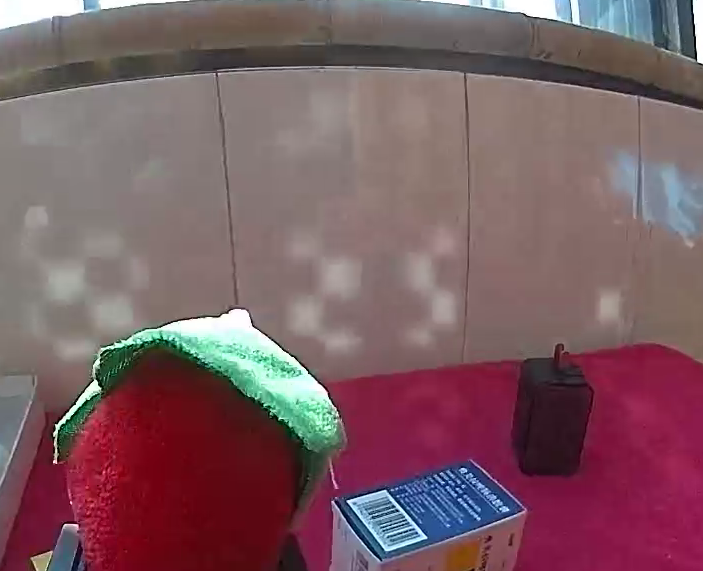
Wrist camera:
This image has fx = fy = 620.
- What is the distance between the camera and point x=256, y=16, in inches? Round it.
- 18 in from the camera.
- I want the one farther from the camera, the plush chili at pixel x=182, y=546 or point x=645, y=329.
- Point x=645, y=329 is more distant.
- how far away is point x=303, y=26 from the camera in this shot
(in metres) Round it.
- Its depth is about 0.47 m.
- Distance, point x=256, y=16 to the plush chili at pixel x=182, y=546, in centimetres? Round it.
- Somewhere around 45 cm.
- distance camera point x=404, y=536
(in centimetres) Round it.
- It's about 25 cm away.
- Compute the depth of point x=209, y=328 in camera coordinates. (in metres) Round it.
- Estimated at 0.11 m.
